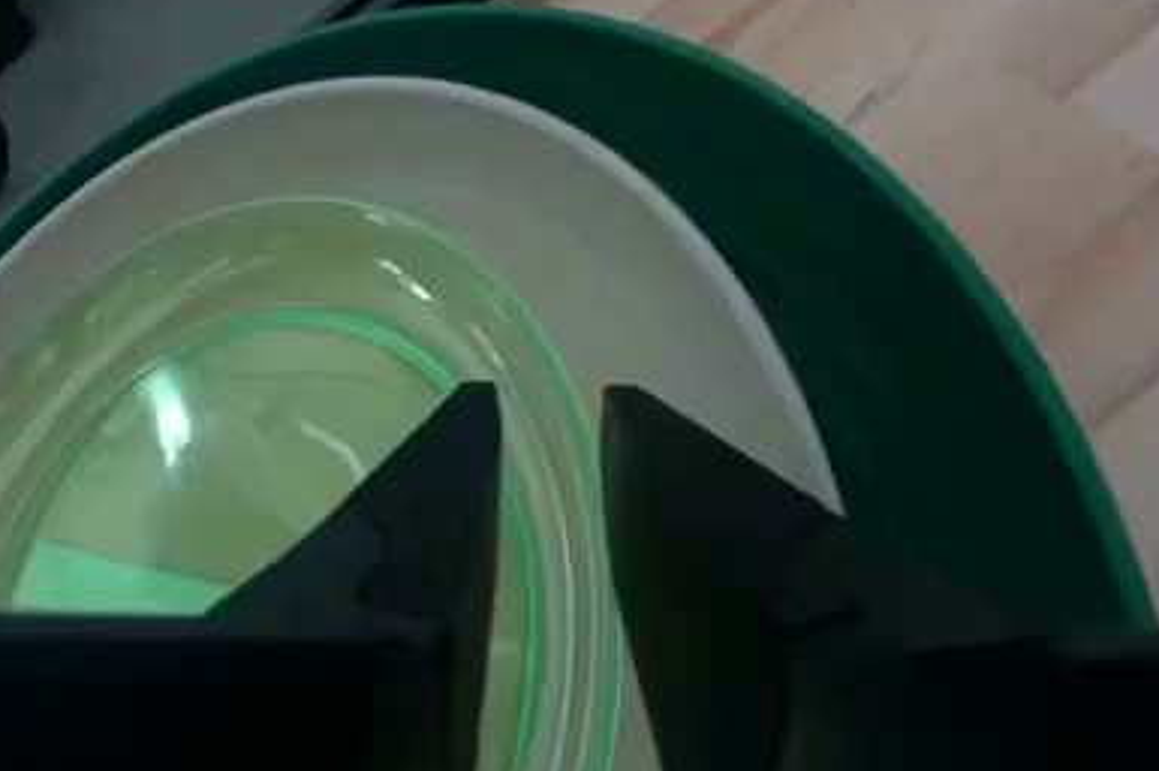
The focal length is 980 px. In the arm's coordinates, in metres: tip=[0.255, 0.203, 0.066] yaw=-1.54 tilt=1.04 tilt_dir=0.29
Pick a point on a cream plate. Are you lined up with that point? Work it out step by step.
Cream plate: pixel (711, 365)
Going straight down, the gripper lands at: (711, 624)
Error right in the picture ~ 0.015 m
Error up in the picture ~ 0.013 m
Picture right, in the arm's axes = (cos(yaw), sin(yaw)) = (cos(-1.54), sin(-1.54)) = (0.031, -1.000)
Picture up, in the arm's axes = (-sin(yaw), cos(yaw)) = (1.000, 0.031)
Move = error right * picture right + error up * picture up = 0.015 * (0.031, -1.000) + 0.013 * (1.000, 0.031) = (0.013, -0.015) m
Target = tip + move = (0.255, 0.203) + (0.013, -0.015) = (0.268, 0.188) m
Length of the move = sqrt(0.013**2 + (-0.015)**2) = 0.01985 m
Lined up (within 0.02 m)? 0.01985 < 0.02, so yes
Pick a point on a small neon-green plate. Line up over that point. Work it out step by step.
Small neon-green plate: pixel (263, 429)
Going straight down, the gripper lands at: (711, 624)
Error right in the picture ~ -0.071 m
Error up in the picture ~ 0.034 m
Picture right, in the arm's axes = (cos(yaw), sin(yaw)) = (cos(-1.54), sin(-1.54)) = (0.031, -1.000)
Picture up, in the arm's axes = (-sin(yaw), cos(yaw)) = (1.000, 0.031)
Move = error right * picture right + error up * picture up = -0.071 * (0.031, -1.000) + 0.034 * (1.000, 0.031) = (0.032, 0.072) m
Target = tip + move = (0.255, 0.203) + (0.032, 0.072) = (0.287, 0.275) m
Length of the move = sqrt(0.032**2 + 0.072**2) = 0.079 m
Already lined up (within 0.02 m)? 0.079 >= 0.02, so no
